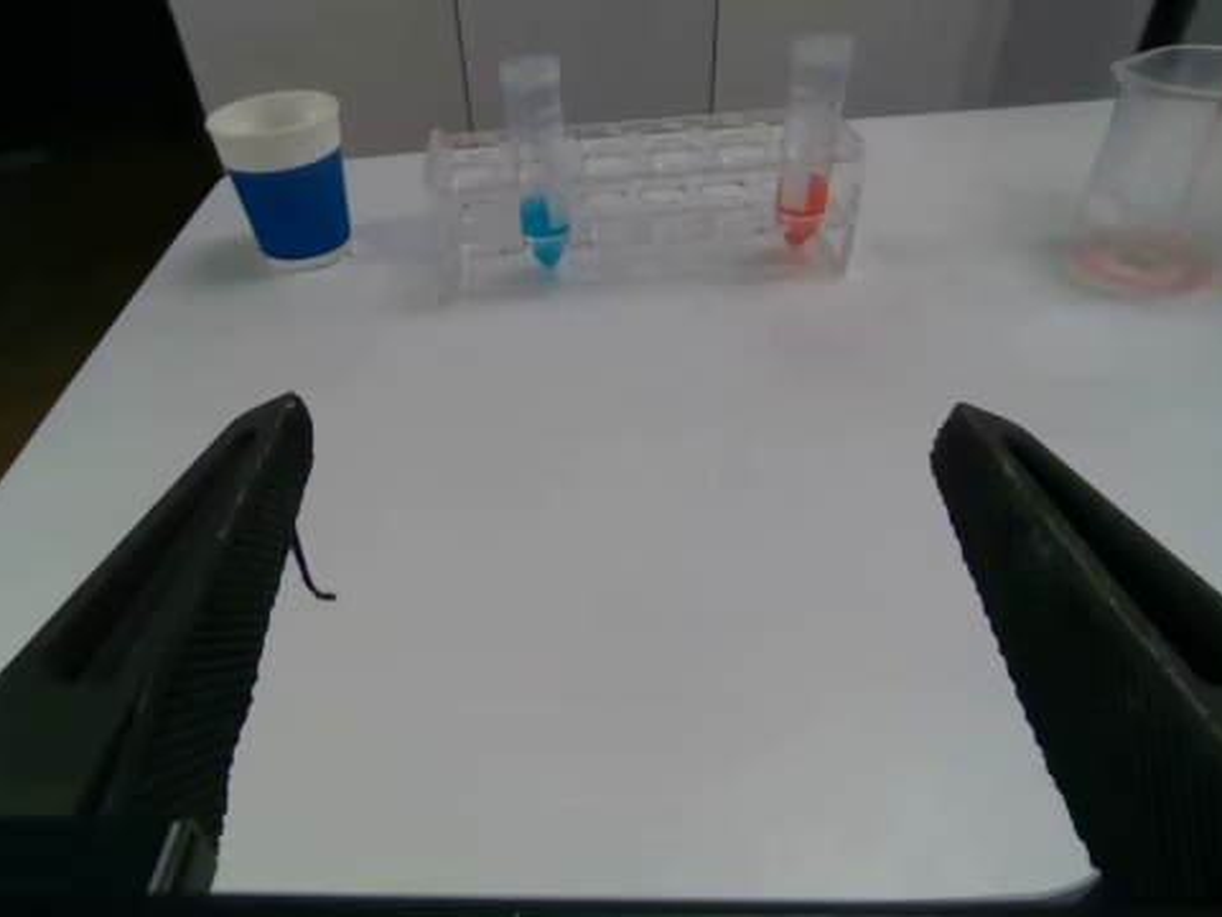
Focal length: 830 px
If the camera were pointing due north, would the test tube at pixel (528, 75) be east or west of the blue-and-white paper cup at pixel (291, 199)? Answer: east
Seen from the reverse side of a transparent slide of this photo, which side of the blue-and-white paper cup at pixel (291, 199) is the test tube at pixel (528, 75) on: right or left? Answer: left
